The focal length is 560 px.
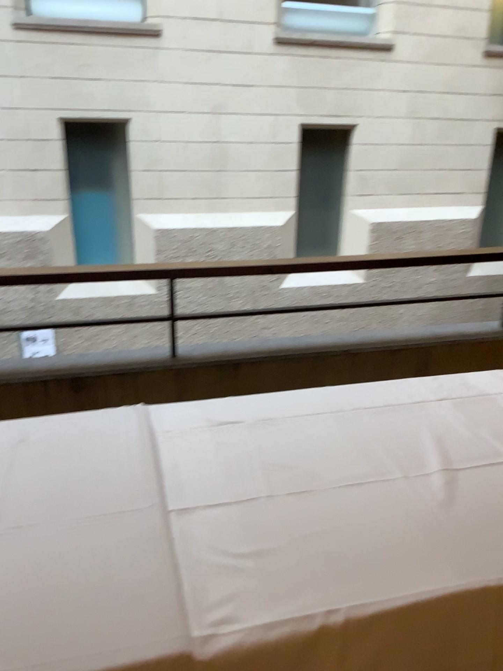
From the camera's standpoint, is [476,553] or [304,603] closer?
[304,603]

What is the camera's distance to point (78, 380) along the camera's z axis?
2457 millimetres

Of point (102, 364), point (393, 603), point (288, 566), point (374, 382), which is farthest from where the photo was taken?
point (102, 364)

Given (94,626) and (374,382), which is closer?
(94,626)

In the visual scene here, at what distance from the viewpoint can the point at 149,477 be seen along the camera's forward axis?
51.3 inches

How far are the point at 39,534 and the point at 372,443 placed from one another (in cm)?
83

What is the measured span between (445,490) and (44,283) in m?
1.82

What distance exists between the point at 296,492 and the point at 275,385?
1389 mm

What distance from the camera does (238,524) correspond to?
1167 millimetres

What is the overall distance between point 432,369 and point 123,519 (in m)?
1.97

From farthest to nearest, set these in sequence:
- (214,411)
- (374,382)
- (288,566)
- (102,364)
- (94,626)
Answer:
(102,364) → (374,382) → (214,411) → (288,566) → (94,626)

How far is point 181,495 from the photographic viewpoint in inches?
49.1

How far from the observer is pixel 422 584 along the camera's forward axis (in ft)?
3.36

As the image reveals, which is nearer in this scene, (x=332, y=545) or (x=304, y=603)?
(x=304, y=603)

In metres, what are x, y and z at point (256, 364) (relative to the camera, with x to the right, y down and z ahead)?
(0.03, 0.18, 2.72)

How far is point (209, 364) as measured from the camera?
2625 millimetres

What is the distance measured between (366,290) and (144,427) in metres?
1.63

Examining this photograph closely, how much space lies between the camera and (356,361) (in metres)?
2.78

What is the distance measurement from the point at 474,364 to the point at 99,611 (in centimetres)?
227

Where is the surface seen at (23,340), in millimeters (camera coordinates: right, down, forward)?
(-980, 54, 2408)

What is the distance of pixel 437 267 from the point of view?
9.29 feet

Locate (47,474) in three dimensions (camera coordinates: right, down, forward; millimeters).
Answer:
(-475, 342, 1303)

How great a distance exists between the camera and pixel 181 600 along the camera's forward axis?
0.98m
